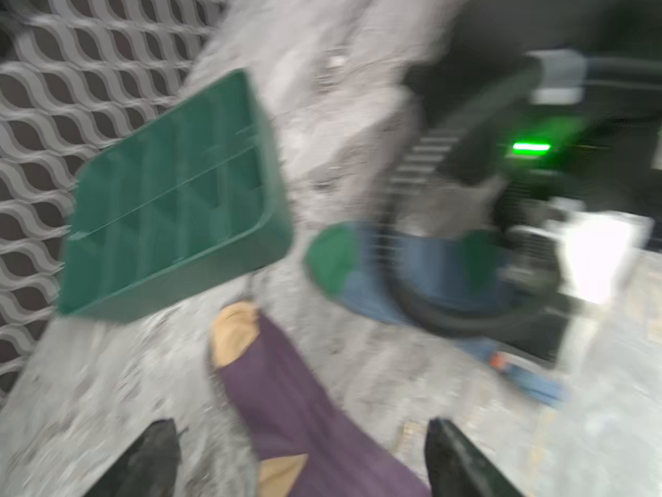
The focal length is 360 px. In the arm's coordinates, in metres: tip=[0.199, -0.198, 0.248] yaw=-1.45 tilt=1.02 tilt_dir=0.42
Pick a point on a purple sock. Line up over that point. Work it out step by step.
Purple sock: at (314, 408)
Spot straight below the gripper: (432, 443)
Error right in the image ≈ -0.097 m
Error up in the image ≈ 0.028 m
Image right, in the arm's axes = (cos(yaw), sin(yaw)) = (cos(-1.45), sin(-1.45)) = (0.121, -0.993)
Image up, in the arm's axes = (-sin(yaw), cos(yaw)) = (0.993, 0.121)
Move = error right * image right + error up * image up = -0.097 * (0.121, -0.993) + 0.028 * (0.993, 0.121) = (0.016, 0.100) m
Target = tip + move = (0.199, -0.198) + (0.016, 0.100) = (0.215, -0.098) m
Distance to move = sqrt(0.016^2 + 0.100^2) = 0.101 m
Already lined up (within 0.02 m)? 0.101 >= 0.02, so no
